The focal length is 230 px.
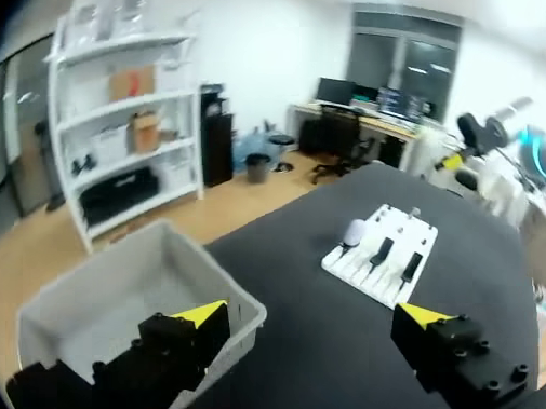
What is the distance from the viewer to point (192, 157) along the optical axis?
1.910m

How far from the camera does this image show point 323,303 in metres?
0.297

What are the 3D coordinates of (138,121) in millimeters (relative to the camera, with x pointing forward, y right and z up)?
(1300, -943, 578)

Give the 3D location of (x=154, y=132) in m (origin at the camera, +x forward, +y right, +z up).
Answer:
(1.446, -0.883, 0.533)

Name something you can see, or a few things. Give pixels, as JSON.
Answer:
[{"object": "white stand board", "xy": [399, 241]}]

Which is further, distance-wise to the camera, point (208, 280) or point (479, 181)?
point (479, 181)

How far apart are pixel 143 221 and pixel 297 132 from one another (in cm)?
231.8

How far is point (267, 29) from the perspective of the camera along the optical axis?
6.705ft

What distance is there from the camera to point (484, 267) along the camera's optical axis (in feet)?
1.090

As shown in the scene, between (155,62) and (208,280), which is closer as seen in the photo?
(208,280)

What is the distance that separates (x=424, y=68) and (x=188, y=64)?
9.087 feet

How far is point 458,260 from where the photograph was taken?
0.357 metres

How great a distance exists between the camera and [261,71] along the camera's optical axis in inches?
90.78

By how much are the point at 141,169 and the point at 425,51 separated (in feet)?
11.713

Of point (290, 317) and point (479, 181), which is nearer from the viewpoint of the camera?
point (290, 317)

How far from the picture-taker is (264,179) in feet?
7.718

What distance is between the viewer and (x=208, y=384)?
189 millimetres

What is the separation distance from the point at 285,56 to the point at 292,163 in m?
1.404
